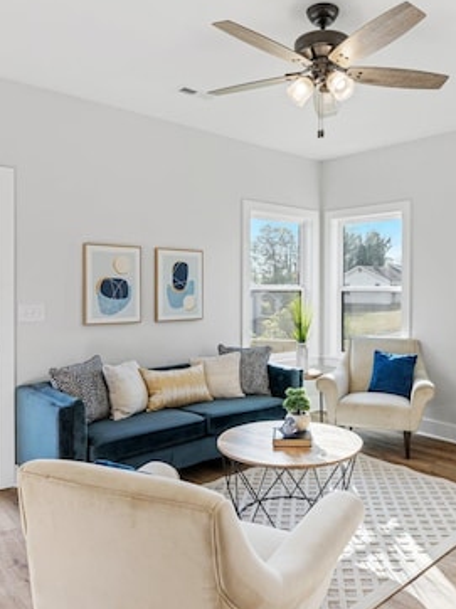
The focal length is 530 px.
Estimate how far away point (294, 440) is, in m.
2.812
